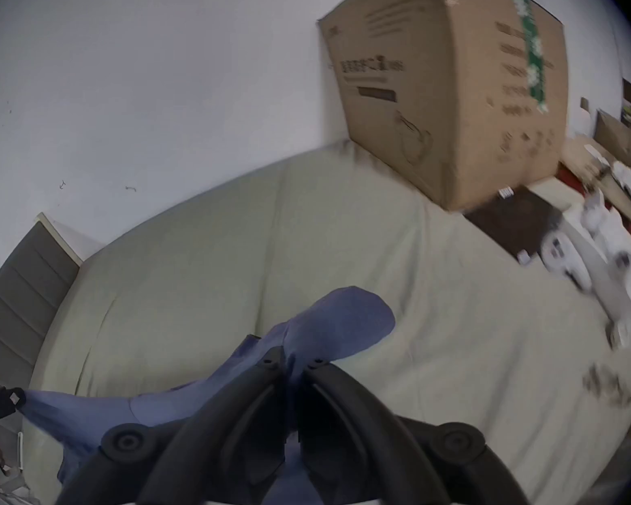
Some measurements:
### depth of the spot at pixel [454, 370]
9.0 inches

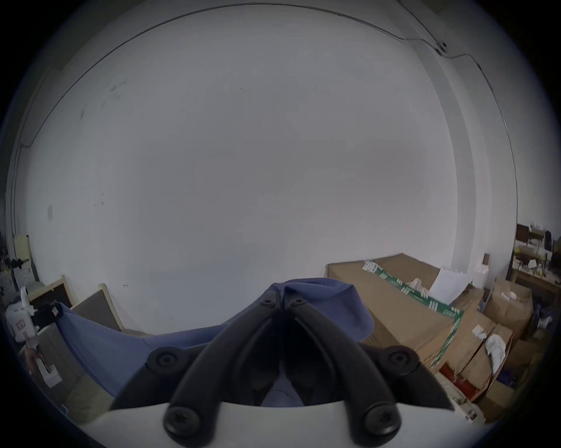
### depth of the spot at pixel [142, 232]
27.4 inches

